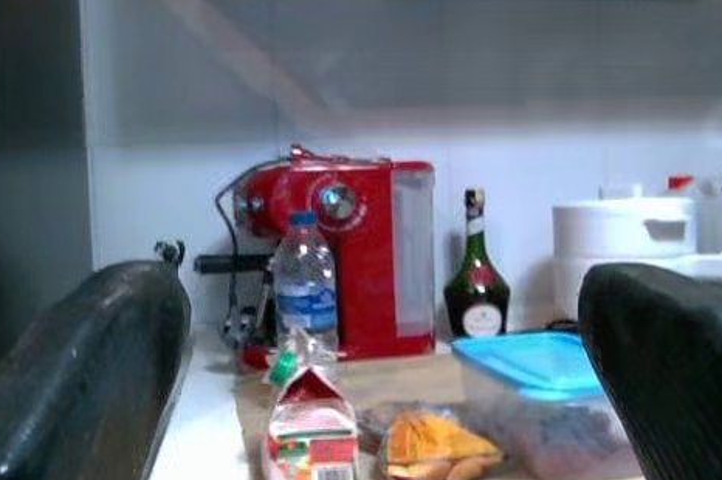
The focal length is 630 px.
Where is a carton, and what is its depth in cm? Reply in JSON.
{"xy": [310, 437], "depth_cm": 46.8}
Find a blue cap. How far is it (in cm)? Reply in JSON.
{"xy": [301, 217], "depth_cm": 64.1}
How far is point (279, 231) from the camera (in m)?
0.775
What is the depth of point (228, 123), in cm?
95.2
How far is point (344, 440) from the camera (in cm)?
47.3
